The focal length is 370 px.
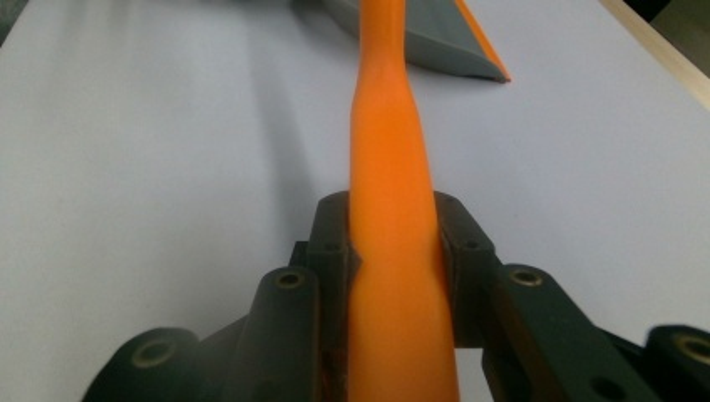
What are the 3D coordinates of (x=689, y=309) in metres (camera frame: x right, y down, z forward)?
(0.169, 0.055, 0.182)

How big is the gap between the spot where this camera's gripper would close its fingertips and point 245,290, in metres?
0.070

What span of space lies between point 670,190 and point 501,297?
24.4 cm

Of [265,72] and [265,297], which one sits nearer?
[265,297]

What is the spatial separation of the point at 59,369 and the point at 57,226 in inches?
2.28

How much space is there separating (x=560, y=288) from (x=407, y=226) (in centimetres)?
3.3

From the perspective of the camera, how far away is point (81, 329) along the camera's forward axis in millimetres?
129

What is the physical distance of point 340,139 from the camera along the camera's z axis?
206mm

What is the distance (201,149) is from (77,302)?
0.085 meters

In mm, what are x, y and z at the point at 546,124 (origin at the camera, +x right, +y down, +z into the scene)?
(133, -52, 250)

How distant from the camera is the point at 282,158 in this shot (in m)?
0.190

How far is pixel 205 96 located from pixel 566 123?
0.786 feet

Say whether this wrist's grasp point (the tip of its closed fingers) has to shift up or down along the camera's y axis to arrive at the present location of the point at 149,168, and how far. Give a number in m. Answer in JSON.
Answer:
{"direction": "up", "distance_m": 0.022}

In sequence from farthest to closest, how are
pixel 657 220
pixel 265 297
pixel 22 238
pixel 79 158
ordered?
pixel 657 220, pixel 79 158, pixel 22 238, pixel 265 297

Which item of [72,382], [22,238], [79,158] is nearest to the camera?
[72,382]

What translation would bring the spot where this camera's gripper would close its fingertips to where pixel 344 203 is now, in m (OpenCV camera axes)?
(-0.012, -0.006, -0.007)

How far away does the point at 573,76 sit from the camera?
11.62 inches

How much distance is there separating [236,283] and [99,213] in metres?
0.068

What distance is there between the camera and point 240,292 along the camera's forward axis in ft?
0.481

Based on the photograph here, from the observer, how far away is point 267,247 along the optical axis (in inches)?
6.31

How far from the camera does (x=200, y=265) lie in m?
0.150

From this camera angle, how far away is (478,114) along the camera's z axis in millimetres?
243

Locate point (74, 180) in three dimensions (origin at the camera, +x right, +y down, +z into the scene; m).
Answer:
(-0.125, -0.009, 0.162)

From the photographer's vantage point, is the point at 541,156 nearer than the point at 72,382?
No

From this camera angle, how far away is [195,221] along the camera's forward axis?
0.527ft

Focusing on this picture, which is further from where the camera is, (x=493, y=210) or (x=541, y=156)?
(x=541, y=156)

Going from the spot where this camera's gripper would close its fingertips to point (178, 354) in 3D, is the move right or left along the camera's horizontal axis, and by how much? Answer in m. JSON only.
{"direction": "left", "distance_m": 0.036}
